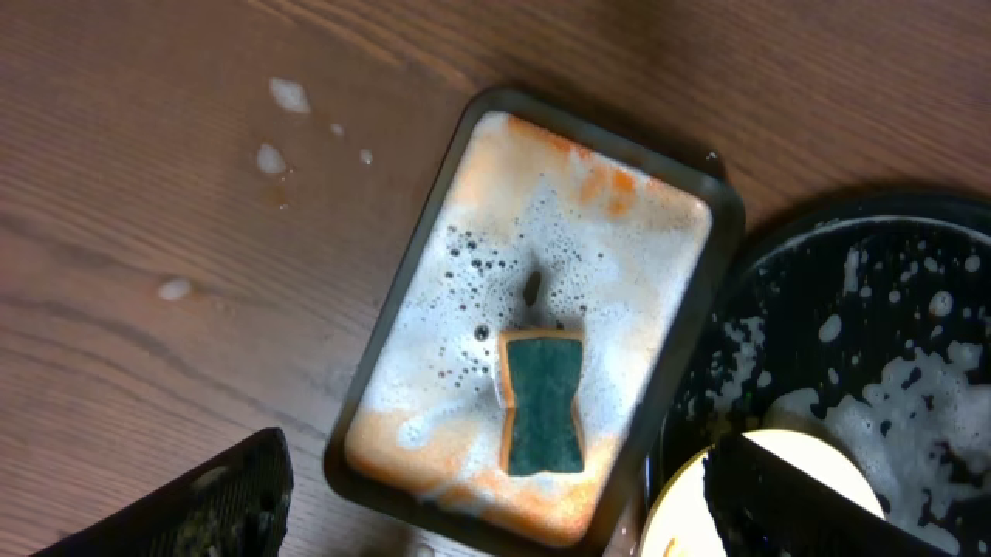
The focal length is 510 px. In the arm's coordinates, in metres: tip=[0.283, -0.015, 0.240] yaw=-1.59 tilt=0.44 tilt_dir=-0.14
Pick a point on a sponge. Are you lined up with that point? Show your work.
Sponge: pixel (542, 353)
Spot straight below the gripper: (474, 322)
Error right in the picture ≈ 0.043 m
Error up in the picture ≈ -0.017 m
Picture right, in the arm's axes = (cos(yaw), sin(yaw)) = (cos(-1.59), sin(-1.59)) = (-0.019, -1.000)
Picture up, in the arm's axes = (-sin(yaw), cos(yaw)) = (1.000, -0.019)
Move = error right × picture right + error up × picture up = 0.043 × (-0.019, -1.000) + (-0.017) × (1.000, -0.019) = (-0.018, -0.043) m
Target = tip + move = (0.283, -0.015) + (-0.018, -0.043) = (0.265, -0.058) m
Length of the move = √((-0.018)² + (-0.043)²) = 0.047 m
Lined up (within 0.02 m)? 0.047 ≥ 0.02, so no
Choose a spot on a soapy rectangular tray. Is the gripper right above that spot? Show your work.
Soapy rectangular tray: pixel (377, 495)
Spot straight below the gripper: (474, 322)
Error right in the picture ≈ -0.065 m
Error up in the picture ≈ -0.116 m
Picture right, in the arm's axes = (cos(yaw), sin(yaw)) = (cos(-1.59), sin(-1.59)) = (-0.019, -1.000)
Picture up, in the arm's axes = (-sin(yaw), cos(yaw)) = (1.000, -0.019)
Move = error right × picture right + error up × picture up = -0.065 × (-0.019, -1.000) + (-0.116) × (1.000, -0.019) = (-0.115, 0.067) m
Target = tip + move = (0.283, -0.015) + (-0.115, 0.067) = (0.168, 0.052) m
Length of the move = √((-0.115)² + 0.067²) = 0.133 m
Lined up (within 0.02 m)? 0.133 ≥ 0.02, so no
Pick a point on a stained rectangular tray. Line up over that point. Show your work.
Stained rectangular tray: pixel (456, 308)
Spot straight below the gripper: (474, 322)
Error right in the picture ≈ -0.013 m
Error up in the picture ≈ 0.009 m
Picture right, in the arm's axes = (cos(yaw), sin(yaw)) = (cos(-1.59), sin(-1.59)) = (-0.019, -1.000)
Picture up, in the arm's axes = (-sin(yaw), cos(yaw)) = (1.000, -0.019)
Move = error right × picture right + error up × picture up = -0.013 × (-0.019, -1.000) + 0.009 × (1.000, -0.019) = (0.009, 0.013) m
Target = tip + move = (0.283, -0.015) + (0.009, 0.013) = (0.292, -0.002) m
Length of the move = √(0.009² + 0.013²) = 0.016 m
Already lined up (within 0.02 m)? 0.016 < 0.02, so yes
